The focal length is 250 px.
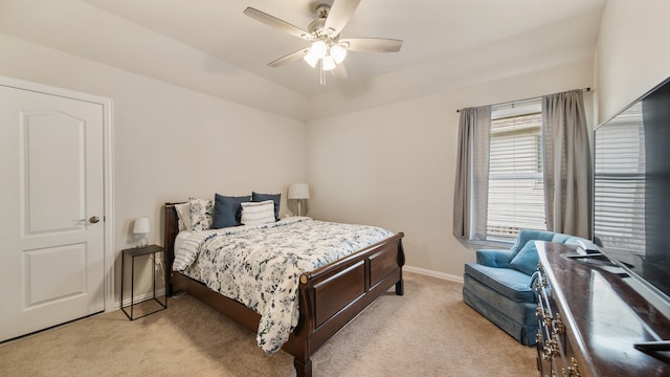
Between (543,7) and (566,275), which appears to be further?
(543,7)

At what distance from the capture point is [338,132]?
14.5ft

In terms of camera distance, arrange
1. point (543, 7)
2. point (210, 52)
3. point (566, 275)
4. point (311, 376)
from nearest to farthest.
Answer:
point (566, 275)
point (311, 376)
point (543, 7)
point (210, 52)

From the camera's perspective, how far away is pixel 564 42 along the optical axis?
2498 millimetres

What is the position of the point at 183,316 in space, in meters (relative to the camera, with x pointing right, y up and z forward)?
(-1.50, -1.28, 2.51)

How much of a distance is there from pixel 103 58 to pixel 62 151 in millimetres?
998

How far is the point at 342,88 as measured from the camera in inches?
155

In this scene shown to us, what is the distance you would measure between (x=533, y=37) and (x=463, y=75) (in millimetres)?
728

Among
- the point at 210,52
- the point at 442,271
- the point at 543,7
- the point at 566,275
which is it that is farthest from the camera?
the point at 442,271

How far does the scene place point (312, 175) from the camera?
16.0 ft

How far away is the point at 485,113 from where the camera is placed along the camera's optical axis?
10.2ft

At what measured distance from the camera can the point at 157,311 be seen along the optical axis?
2621mm

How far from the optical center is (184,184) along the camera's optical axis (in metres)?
3.24

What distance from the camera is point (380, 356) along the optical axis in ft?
6.30

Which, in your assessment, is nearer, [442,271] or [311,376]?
[311,376]

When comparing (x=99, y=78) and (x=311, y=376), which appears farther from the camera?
(x=99, y=78)

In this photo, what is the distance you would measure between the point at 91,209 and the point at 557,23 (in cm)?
489

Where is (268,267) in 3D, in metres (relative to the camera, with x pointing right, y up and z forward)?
(-0.50, -0.59, 1.89)

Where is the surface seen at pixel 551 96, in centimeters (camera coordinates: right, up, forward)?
(231, 98, 270)

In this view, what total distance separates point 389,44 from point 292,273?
6.49ft

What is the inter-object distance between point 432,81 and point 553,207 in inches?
79.8

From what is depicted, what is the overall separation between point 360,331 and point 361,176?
2445mm

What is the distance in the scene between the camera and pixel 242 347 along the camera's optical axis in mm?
2037
